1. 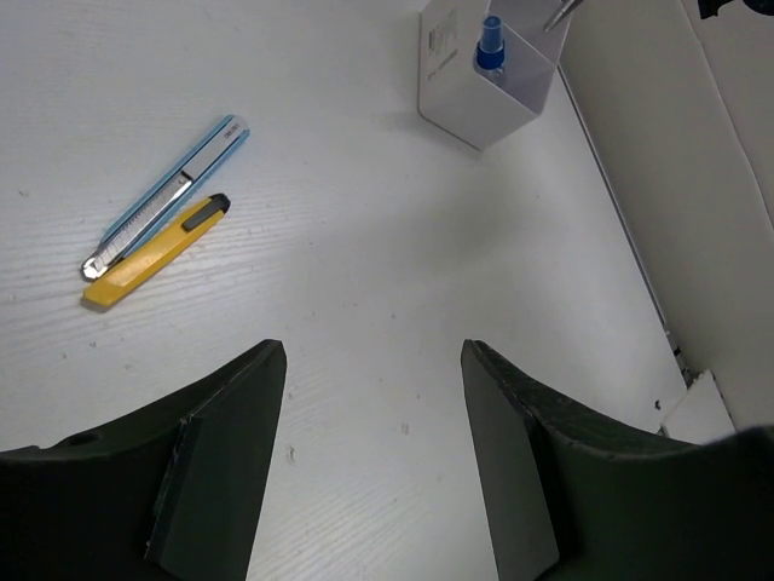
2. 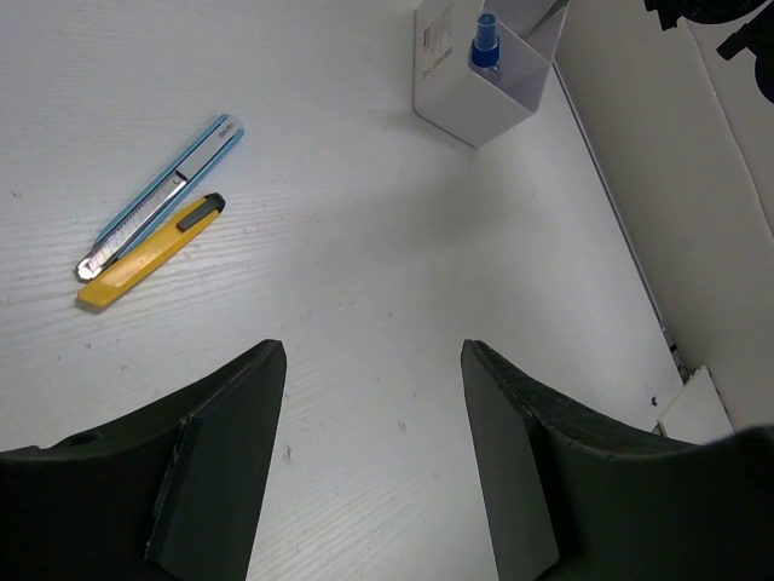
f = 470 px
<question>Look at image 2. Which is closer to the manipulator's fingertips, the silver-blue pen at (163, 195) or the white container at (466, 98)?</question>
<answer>the silver-blue pen</answer>
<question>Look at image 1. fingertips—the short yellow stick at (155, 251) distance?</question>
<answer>17.4cm</answer>
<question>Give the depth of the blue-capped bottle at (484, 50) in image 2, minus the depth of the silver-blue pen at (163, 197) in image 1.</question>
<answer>10.6cm</answer>
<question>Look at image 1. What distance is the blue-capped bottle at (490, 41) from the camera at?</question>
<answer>37.6cm</answer>
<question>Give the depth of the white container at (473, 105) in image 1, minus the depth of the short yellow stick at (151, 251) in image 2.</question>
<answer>16.7cm</answer>
